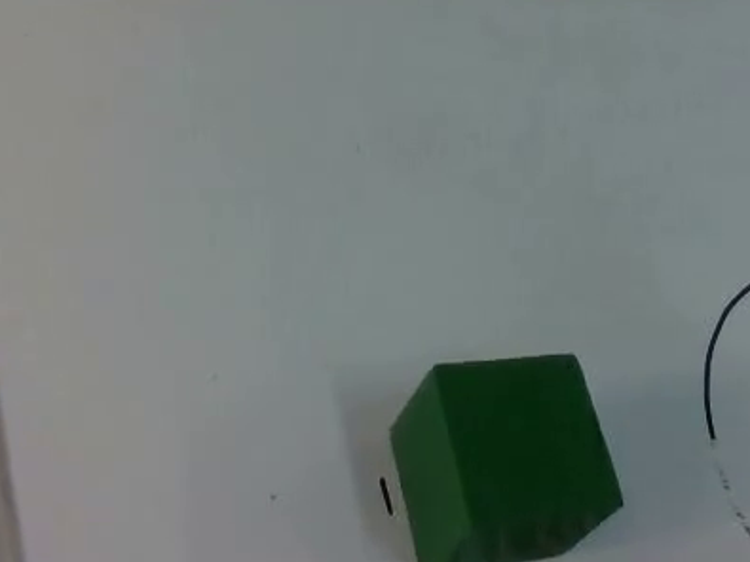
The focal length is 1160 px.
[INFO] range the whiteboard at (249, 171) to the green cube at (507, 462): 16.1 centimetres.
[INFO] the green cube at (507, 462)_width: 6.7 centimetres.
